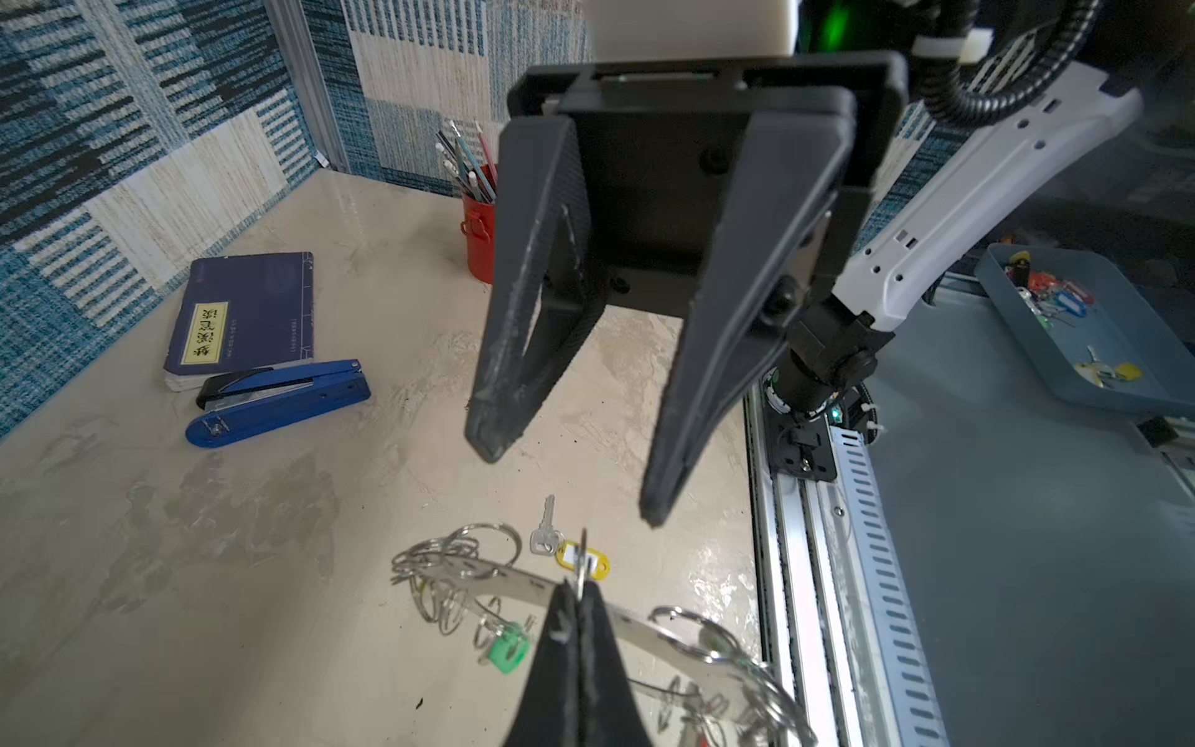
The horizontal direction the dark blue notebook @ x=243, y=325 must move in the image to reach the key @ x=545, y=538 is right.
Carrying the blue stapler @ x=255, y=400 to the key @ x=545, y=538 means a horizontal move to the right in the frame.
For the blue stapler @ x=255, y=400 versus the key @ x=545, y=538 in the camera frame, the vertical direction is up.
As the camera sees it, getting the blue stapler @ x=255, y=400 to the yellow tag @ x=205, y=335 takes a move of 9.9 centimetres to the left, 6.1 centimetres up and 5.9 centimetres forward.
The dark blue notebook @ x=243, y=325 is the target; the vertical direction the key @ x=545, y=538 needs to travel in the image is up.
